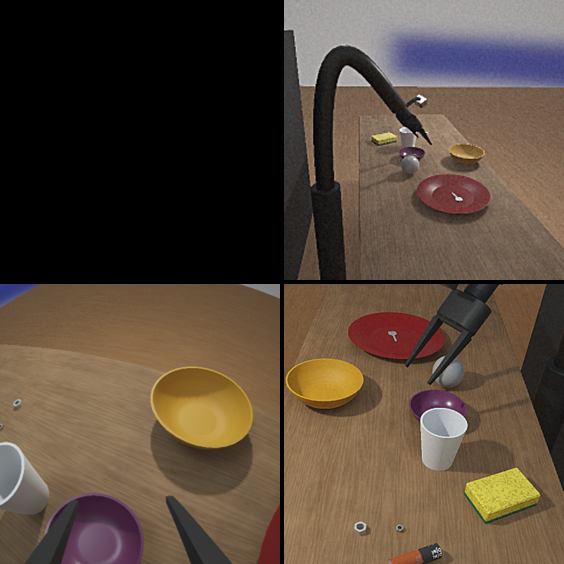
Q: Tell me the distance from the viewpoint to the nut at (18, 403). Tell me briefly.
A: Looks like 328 mm.
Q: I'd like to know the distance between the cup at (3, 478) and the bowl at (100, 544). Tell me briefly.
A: Close to 148 mm.
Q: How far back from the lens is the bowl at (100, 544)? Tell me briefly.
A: Maybe 195 mm.
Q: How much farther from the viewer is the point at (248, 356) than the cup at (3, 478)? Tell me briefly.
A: By about 1247 mm.
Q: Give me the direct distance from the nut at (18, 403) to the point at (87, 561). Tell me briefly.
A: 297 mm or so.
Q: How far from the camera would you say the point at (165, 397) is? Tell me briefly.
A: Estimated at 297 mm.
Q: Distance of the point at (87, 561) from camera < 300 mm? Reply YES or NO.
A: YES
